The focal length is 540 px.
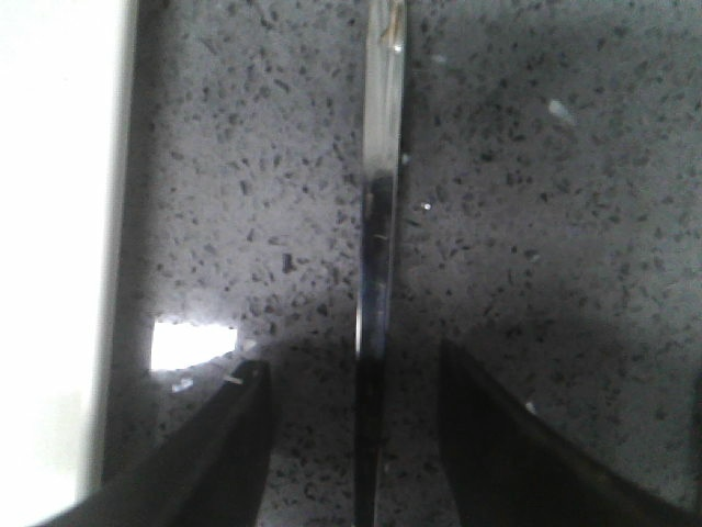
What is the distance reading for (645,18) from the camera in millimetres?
124

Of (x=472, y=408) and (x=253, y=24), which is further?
(x=253, y=24)

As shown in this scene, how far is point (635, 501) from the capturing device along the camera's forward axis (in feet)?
0.211

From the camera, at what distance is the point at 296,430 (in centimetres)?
12.7

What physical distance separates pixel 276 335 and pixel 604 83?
0.311 ft

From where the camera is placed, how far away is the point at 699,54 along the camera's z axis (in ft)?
0.408

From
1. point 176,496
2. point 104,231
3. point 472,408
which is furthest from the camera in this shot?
point 104,231

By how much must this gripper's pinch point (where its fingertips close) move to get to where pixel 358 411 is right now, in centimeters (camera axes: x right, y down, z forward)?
(-0.1, 0.5, 0.9)

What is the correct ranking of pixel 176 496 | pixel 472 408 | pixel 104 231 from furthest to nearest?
1. pixel 104 231
2. pixel 472 408
3. pixel 176 496

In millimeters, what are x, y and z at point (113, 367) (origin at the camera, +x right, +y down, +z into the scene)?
(-54, 27, 126)

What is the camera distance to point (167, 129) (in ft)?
0.407

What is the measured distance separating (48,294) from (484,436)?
100 millimetres

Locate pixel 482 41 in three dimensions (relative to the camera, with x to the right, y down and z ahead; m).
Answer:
(0.031, -0.048, 0.124)

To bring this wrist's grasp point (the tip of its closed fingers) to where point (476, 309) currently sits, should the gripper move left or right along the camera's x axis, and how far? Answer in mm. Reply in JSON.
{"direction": "right", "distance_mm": 27}

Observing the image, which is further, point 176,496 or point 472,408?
point 472,408

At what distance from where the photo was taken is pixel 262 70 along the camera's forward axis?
0.407 feet

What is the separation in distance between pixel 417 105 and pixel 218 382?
0.259 feet

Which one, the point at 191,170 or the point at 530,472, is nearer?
the point at 530,472

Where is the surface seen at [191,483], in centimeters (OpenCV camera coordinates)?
(-2.0, 3.0, 7.1)

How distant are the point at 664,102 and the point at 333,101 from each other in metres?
0.075

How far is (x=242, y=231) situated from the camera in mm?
125

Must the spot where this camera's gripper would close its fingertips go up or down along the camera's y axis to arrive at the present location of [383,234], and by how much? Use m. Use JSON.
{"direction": "up", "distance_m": 0.036}

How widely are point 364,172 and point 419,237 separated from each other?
0.065 feet

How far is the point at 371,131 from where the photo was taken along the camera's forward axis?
4.90 inches

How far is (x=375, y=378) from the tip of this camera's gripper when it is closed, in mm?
9

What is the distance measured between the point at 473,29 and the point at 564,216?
48 mm

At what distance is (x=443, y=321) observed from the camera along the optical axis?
12.6 cm
